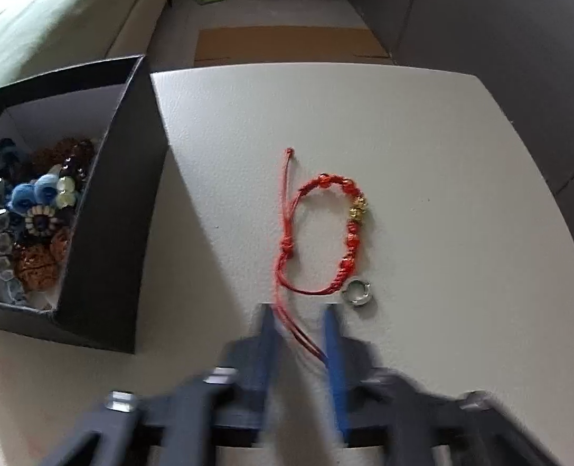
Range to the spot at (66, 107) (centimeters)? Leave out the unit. 13.3
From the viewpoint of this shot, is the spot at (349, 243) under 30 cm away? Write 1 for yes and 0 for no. 1
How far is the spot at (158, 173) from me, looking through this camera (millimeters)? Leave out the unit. 156
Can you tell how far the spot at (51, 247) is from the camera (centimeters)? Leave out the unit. 10.9
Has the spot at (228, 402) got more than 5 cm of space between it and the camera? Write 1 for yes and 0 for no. 1
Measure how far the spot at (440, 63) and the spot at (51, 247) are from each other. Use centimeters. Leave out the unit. 93.9
